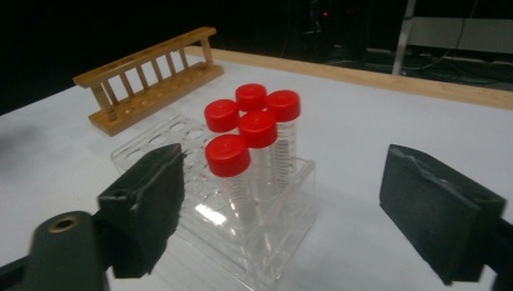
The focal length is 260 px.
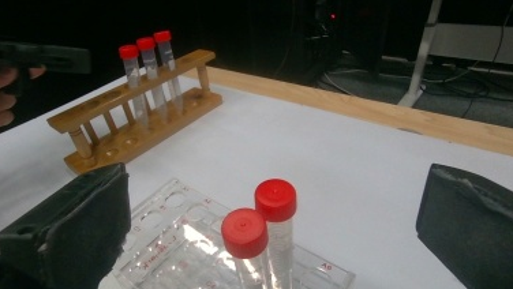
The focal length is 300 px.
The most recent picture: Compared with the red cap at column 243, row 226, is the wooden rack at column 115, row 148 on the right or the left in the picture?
Left.
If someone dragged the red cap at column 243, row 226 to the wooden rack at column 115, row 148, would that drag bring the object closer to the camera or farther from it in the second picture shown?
Farther.
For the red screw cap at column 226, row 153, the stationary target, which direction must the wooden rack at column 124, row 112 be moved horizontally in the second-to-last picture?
Right.
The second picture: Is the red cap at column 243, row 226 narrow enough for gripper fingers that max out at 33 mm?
Yep.
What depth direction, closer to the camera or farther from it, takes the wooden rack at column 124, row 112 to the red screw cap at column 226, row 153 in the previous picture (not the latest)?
Closer.
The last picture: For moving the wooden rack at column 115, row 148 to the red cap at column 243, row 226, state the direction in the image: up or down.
Down.
